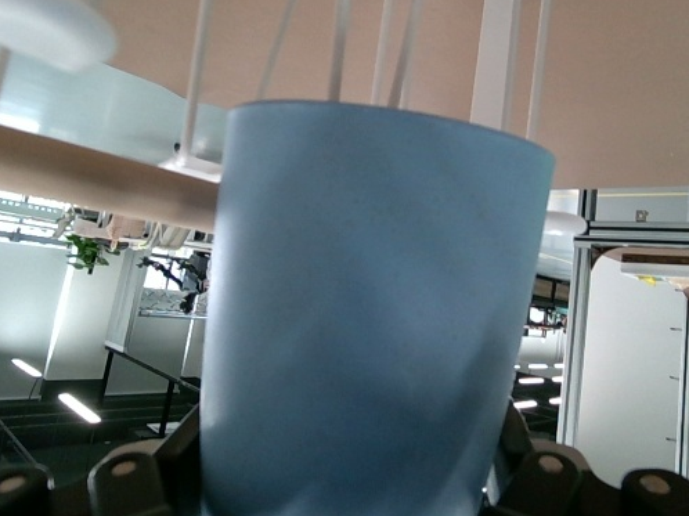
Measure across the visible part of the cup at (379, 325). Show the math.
Real size ≈ 6.0 cm
Edges: (210, 306), (519, 342)
Size in pixels = √((519 − 210)² + (342 − 306)²) = 311 px
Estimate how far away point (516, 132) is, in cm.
54.4
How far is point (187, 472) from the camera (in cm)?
11.2
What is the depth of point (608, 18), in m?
0.33
